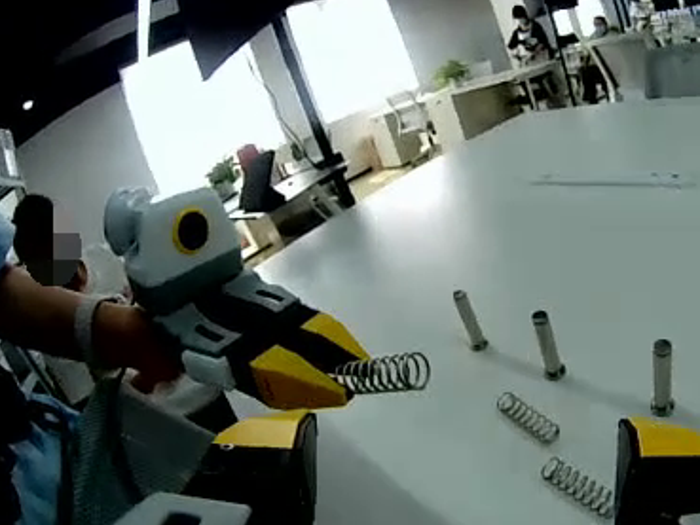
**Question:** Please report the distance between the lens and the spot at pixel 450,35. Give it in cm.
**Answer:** Its depth is about 477.4 centimetres.

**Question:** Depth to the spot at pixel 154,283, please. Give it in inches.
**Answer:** Looks like 8.7 inches.

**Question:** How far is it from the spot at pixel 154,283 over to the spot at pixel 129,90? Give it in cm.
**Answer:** Best guess: 470.7 centimetres.

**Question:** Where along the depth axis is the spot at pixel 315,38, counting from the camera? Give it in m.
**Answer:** 4.347 metres.

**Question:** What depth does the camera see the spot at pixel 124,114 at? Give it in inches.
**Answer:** 150.2 inches, roughly.

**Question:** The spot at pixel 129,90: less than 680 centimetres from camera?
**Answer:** yes

